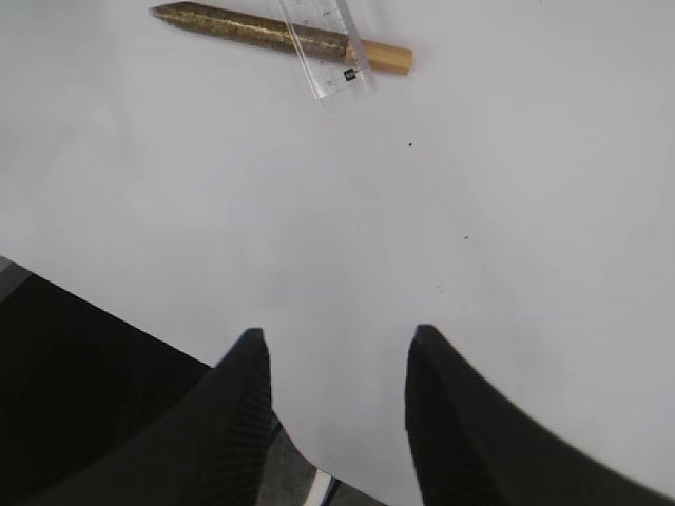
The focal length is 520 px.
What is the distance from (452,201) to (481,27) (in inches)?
3.46

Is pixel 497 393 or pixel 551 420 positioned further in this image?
pixel 551 420

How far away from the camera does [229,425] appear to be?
8.2 centimetres

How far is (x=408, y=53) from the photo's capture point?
0.26 meters

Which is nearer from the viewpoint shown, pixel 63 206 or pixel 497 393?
pixel 497 393

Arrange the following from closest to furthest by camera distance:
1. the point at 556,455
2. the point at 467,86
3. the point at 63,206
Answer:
the point at 556,455 < the point at 467,86 < the point at 63,206

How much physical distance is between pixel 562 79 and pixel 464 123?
5.2 centimetres

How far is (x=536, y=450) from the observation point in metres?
0.07

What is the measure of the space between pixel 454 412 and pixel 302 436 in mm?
244

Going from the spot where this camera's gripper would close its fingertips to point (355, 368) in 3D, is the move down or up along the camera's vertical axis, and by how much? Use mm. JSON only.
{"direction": "down", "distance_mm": 52}

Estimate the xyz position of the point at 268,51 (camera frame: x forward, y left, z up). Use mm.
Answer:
(267, 37, 94)

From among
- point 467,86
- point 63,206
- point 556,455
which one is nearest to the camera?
point 556,455

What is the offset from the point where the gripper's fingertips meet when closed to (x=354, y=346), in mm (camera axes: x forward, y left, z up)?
(173, -10, -39)

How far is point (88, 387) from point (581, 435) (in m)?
0.28

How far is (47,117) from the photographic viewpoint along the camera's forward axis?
0.28 m

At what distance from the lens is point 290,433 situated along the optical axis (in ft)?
1.00

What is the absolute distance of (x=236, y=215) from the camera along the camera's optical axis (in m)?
0.28

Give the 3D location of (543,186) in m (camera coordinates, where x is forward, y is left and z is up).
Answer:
(0.273, -0.107, 0.025)

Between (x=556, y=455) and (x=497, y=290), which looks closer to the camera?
(x=556, y=455)

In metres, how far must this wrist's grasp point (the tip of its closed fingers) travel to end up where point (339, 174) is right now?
0.17

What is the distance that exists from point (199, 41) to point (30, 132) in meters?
0.11

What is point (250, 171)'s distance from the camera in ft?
0.92

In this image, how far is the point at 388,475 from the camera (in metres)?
0.31

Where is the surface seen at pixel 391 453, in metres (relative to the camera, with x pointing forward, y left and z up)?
(0.304, -0.030, -0.129)

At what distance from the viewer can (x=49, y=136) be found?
0.923ft

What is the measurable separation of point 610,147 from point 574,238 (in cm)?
5.0

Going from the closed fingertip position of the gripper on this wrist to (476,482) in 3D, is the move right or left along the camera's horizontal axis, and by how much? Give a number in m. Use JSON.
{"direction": "right", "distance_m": 0.019}
